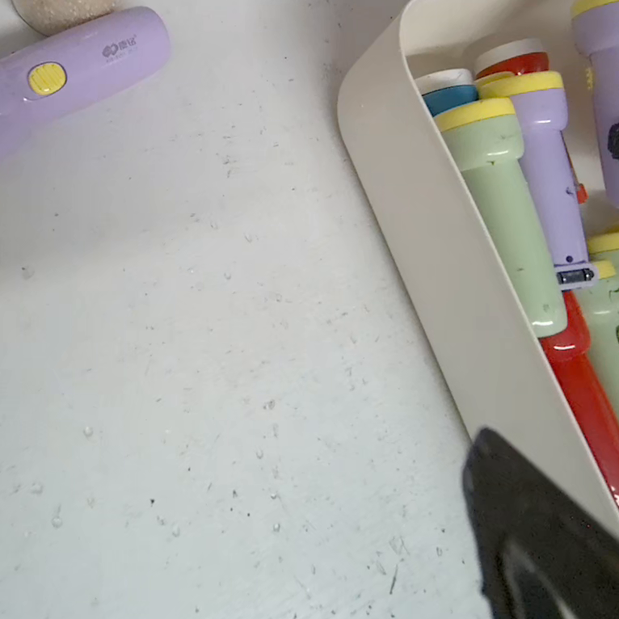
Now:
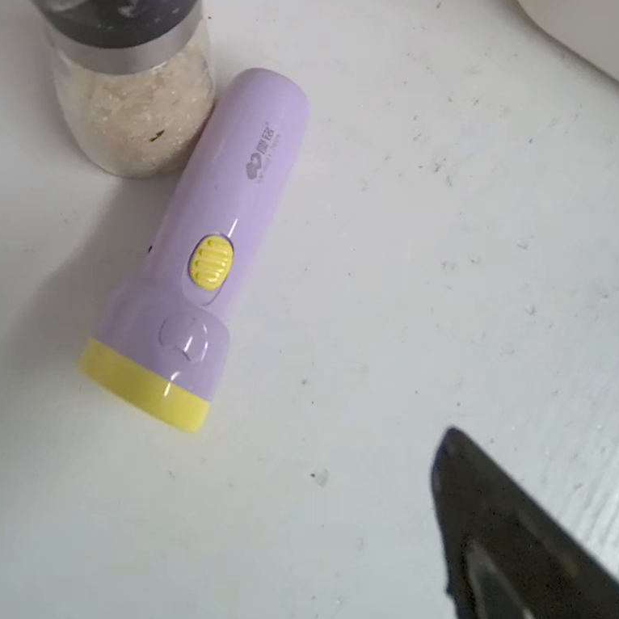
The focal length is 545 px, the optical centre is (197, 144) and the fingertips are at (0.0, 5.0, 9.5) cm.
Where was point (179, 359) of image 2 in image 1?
out of view
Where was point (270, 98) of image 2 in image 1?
[146, 25]
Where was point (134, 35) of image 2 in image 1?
out of view
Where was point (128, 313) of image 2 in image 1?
out of view
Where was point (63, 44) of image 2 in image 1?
out of view
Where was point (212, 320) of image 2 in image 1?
[27, 112]
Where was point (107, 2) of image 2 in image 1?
out of view
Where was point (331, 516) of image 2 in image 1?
[18, 299]
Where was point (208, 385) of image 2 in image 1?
[0, 147]
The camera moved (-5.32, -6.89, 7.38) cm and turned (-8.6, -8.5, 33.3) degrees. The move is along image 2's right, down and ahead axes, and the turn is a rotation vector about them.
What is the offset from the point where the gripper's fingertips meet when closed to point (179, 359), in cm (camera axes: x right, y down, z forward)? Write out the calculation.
Match in image 1: out of view, so can't triangulate
Depth ≈ 16.7 cm
Right of the camera ≈ -0.6 cm
Down from the camera ≈ 6.2 cm
Offset = (right, down, depth) − fingertips = (-0.6, 6.2, 16.7) − (0.0, 5.0, 9.5) = (-0.6, 1.2, 7.2) cm
Would the fingertips close on that exact spot? no
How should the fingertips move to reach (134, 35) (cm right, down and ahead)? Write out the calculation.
Match in image 1: out of view, so can't triangulate
Depth ≈ 14.3 cm
Right of the camera ≈ -1.6 cm
Down from the camera ≈ -2.7 cm
Offset = (right, down, depth) − fingertips = (-1.6, -2.7, 14.3) − (0.0, 5.0, 9.5) = (-1.6, -7.7, 4.8) cm
Would the fingertips close on that exact spot? no
